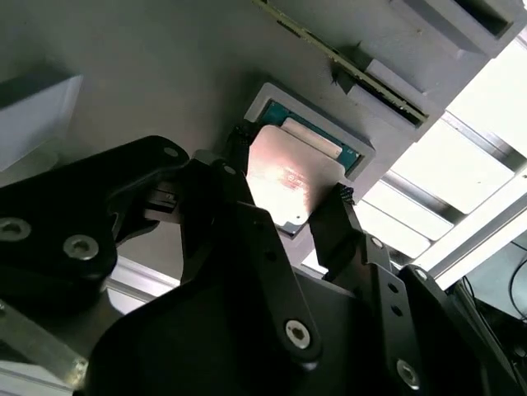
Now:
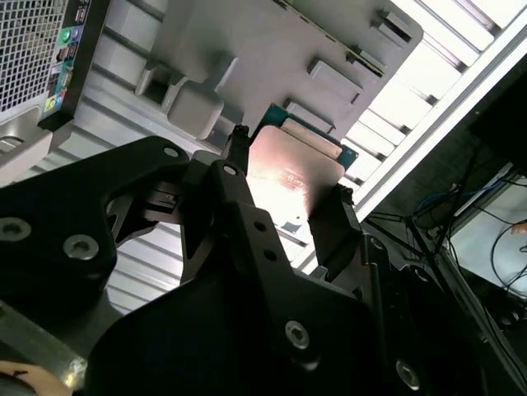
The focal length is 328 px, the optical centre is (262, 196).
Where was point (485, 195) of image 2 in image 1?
hidden
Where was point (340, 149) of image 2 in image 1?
moved
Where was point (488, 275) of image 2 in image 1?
[504, 306]
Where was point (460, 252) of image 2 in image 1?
[475, 284]
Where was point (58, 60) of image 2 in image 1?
out of view
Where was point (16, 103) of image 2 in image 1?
out of view
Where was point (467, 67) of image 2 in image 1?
out of view
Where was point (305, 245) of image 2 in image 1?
hidden
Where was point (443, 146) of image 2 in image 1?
hidden
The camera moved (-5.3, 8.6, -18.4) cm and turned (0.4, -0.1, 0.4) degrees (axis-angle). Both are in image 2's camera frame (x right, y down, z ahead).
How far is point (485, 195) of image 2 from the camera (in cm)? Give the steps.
Match in image 1: hidden, so can't triangulate
Depth by eye: about 123.2 cm
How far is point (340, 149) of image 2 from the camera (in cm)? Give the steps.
Match in image 1: it moved, so can't triangulate
Depth by eye: about 14.0 cm
